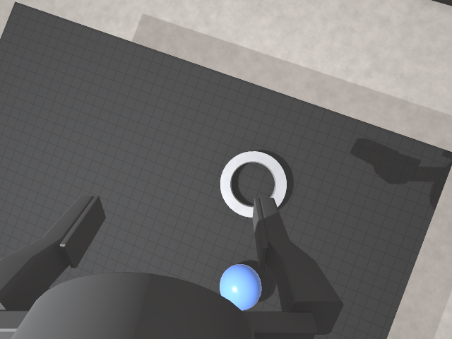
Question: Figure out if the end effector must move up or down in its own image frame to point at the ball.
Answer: down

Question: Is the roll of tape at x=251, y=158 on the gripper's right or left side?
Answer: right

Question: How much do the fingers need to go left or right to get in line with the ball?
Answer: 4.7 centimeters to the right

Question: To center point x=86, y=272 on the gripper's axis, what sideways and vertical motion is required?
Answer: 23.0 centimeters to the left and 31.7 centimeters down

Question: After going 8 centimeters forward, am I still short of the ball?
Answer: yes

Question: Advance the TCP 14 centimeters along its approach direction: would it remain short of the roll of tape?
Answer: yes

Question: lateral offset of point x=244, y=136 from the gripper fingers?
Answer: 5.8 centimeters to the right

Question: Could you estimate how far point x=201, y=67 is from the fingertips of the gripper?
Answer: 38.7 centimeters

